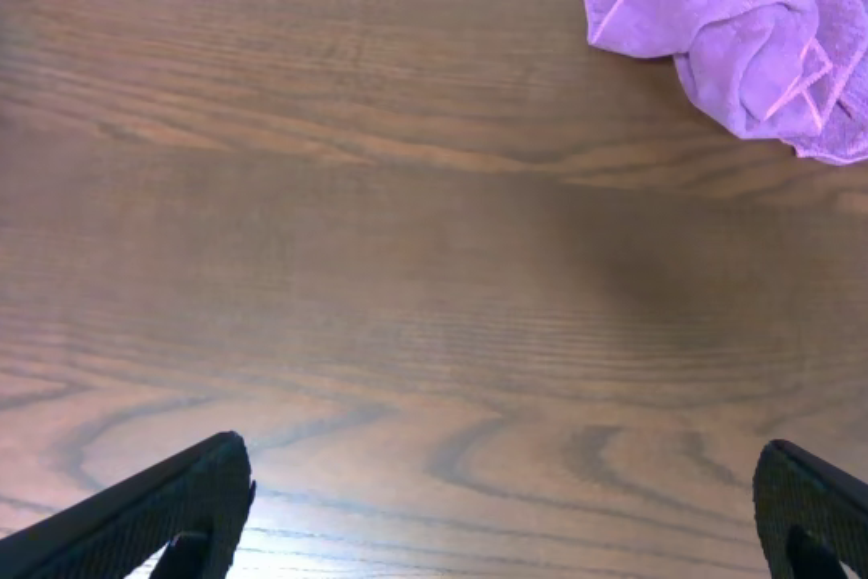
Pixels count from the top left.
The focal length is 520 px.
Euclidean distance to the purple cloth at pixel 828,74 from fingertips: 0.45 metres.
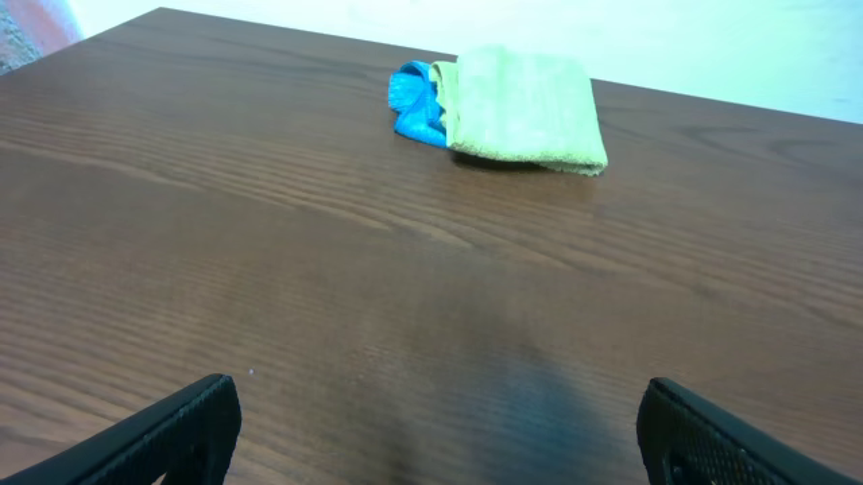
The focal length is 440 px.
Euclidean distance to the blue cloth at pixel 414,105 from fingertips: 0.37 metres.
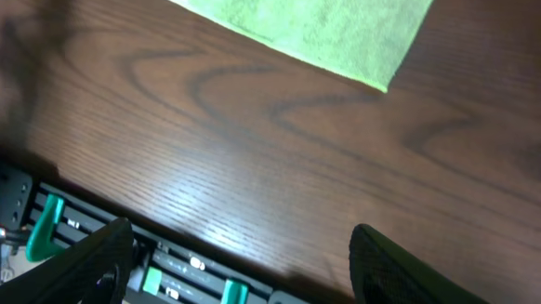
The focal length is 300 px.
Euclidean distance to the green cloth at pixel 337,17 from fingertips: 0.28 metres.
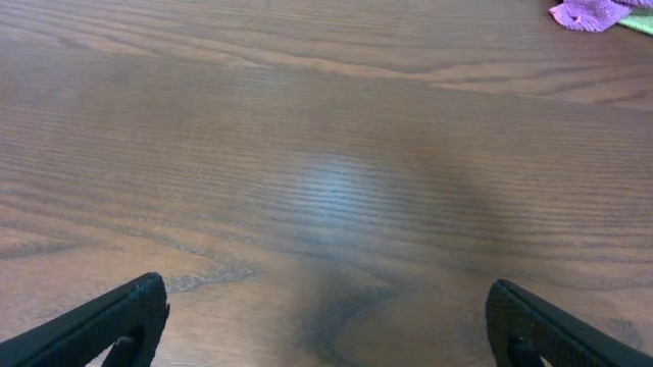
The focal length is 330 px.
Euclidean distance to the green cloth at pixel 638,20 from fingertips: 0.44 metres.
